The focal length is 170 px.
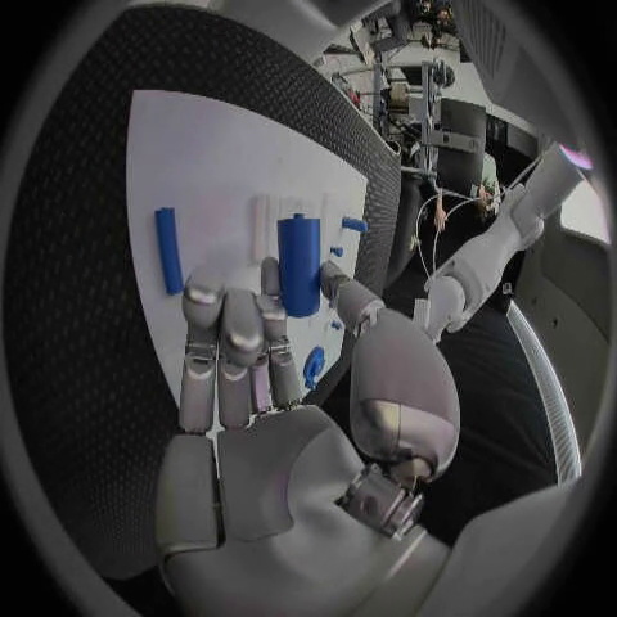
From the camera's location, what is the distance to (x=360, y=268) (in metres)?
0.421

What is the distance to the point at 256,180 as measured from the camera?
0.479 ft

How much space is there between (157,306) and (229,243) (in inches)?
3.07

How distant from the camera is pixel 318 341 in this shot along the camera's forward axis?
34.5 cm

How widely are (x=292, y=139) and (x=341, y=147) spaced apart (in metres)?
0.115

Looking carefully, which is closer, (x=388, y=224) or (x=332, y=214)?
(x=332, y=214)

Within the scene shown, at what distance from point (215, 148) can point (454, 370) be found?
1.634 m

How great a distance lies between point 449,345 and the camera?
4.072 feet

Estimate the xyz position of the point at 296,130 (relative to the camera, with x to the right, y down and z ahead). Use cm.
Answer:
(-0.9, -16.4, 16.0)

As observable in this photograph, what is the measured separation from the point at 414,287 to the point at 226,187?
2.469 metres

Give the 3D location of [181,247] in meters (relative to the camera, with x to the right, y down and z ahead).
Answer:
(-0.098, -0.039, 0.115)

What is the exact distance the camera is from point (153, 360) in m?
0.117

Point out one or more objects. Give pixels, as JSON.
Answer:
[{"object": "blue cylinder", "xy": [298, 264]}]

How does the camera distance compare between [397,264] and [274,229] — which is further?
[397,264]

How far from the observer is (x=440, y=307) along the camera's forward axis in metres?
0.251

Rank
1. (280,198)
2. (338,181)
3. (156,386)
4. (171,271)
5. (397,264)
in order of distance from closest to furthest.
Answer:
(171,271)
(156,386)
(280,198)
(338,181)
(397,264)

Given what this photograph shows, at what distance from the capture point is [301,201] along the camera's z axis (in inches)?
7.76

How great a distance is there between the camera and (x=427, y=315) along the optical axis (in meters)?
0.266
